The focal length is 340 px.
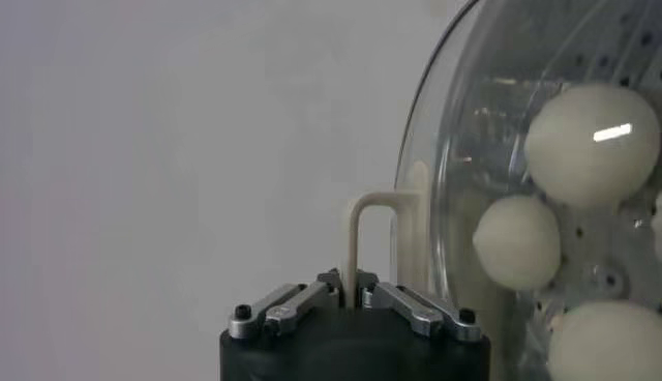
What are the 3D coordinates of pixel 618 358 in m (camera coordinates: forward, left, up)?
(0.157, -0.133, -0.077)

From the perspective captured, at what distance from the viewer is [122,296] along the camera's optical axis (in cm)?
45.2

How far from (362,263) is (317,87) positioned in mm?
259

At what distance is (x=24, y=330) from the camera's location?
1.458 feet

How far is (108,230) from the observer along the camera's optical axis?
0.46 m

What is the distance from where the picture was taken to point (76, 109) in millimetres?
477

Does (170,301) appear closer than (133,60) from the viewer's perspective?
Yes

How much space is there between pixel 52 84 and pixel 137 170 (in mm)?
179

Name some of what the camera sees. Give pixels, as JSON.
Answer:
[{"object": "glass", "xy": [486, 93]}]

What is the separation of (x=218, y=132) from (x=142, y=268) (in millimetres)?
212

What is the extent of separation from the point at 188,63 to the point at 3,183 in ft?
0.98

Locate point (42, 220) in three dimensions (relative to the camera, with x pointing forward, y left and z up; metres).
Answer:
(0.459, 0.395, -0.038)

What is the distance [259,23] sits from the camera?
0.51 m

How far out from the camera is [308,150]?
0.48 m

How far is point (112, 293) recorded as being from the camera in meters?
0.45

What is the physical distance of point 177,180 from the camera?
1.542 ft

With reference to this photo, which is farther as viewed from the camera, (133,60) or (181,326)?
(133,60)
